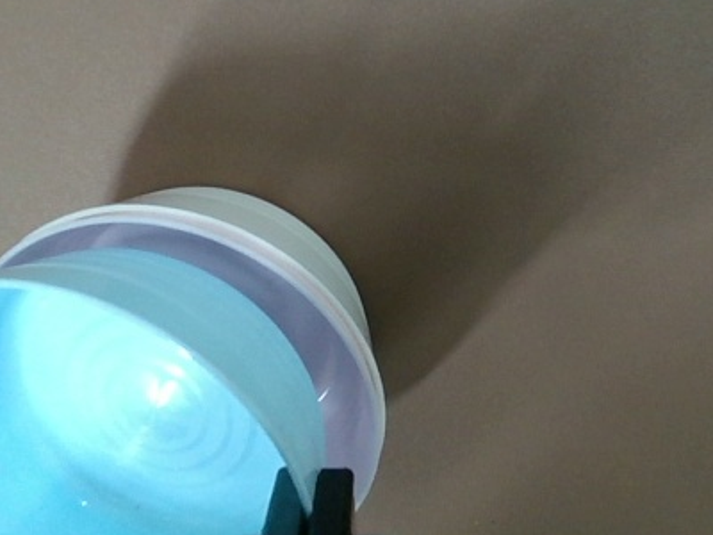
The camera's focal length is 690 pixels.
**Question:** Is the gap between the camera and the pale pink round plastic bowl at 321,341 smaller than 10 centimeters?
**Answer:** no

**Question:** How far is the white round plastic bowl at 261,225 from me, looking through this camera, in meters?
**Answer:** It's 0.198 meters away.

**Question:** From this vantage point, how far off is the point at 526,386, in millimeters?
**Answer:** Close to 230 millimeters.

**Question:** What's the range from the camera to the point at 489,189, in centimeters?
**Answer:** The depth is 20.0 centimeters.

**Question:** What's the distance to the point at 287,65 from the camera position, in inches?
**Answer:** The camera is 7.6 inches from the point at 287,65.

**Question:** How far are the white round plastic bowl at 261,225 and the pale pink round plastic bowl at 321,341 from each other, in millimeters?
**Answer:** Around 37 millimeters, point to point.

